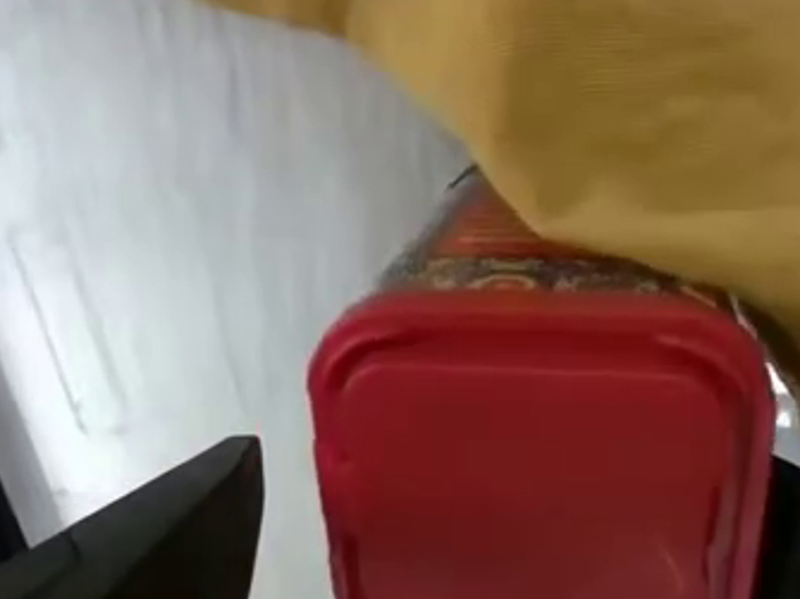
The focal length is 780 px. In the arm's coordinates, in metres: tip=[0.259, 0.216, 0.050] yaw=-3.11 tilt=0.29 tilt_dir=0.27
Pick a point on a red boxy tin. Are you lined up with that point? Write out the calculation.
Red boxy tin: pixel (543, 404)
Where the gripper would land: (489, 476)
Offset right in the picture ≈ 0.010 m
Offset up in the picture ≈ 0.028 m
Picture right, in the arm's axes = (cos(yaw), sin(yaw)) = (cos(-3.11), sin(-3.11)) = (-1.000, -0.032)
Picture up, in the arm's axes = (-sin(yaw), cos(yaw)) = (0.032, -1.000)
Move = offset right × picture right + offset up × picture up = 0.010 × (-1.000, -0.032) + 0.028 × (0.032, -1.000) = (-0.009, -0.028) m
Goal = tip + move = (0.259, 0.216) + (-0.009, -0.028) = (0.250, 0.188) m
Distance to move = √((-0.009)² + (-0.028)²) = 0.029 m
Lined up (within 0.02 m)? 0.029 ≥ 0.02, so no
